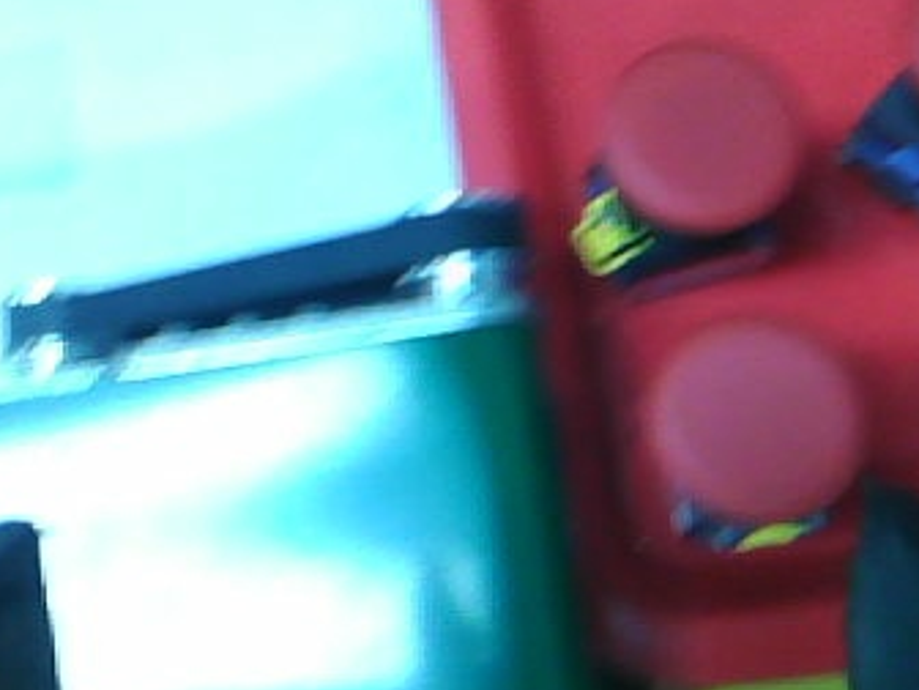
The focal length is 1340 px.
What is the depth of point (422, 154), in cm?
34.2
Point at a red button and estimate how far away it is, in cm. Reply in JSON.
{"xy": [707, 143], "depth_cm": 24.9}
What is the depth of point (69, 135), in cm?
35.3
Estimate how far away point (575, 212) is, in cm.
32.4
